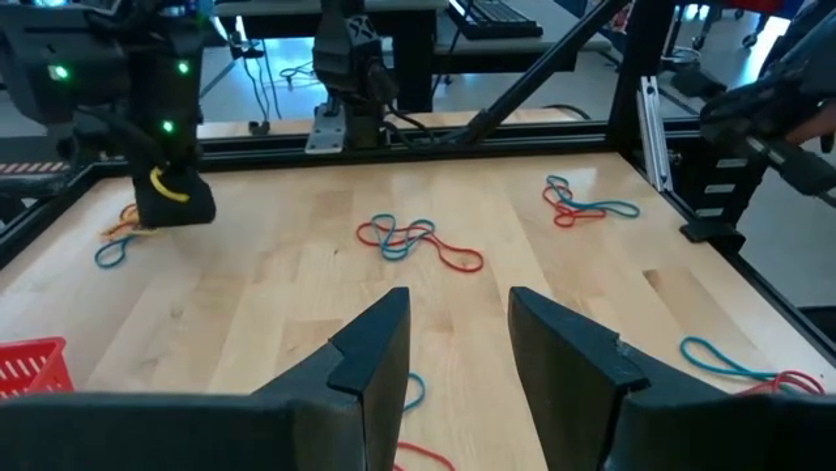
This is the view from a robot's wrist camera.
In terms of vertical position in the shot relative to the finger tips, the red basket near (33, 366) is further down.
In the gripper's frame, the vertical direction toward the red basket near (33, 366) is down.
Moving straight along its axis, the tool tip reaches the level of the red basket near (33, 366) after 0.138 m.
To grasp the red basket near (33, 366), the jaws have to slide left.
